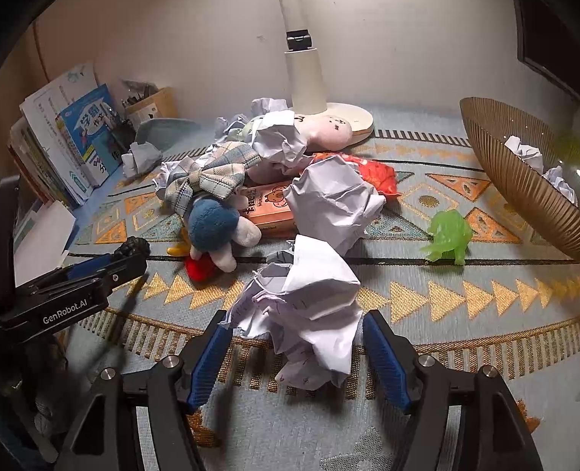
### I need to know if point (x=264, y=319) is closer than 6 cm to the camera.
No

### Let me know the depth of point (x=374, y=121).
30.6 cm

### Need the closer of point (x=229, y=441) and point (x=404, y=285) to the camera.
Point (x=229, y=441)

